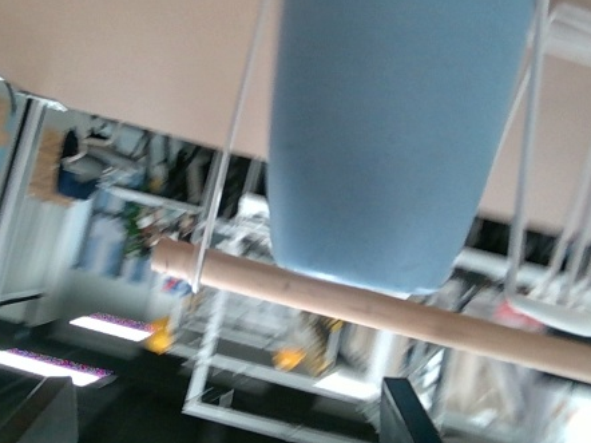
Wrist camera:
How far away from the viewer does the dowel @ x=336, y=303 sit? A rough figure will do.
Approx. 8 in.
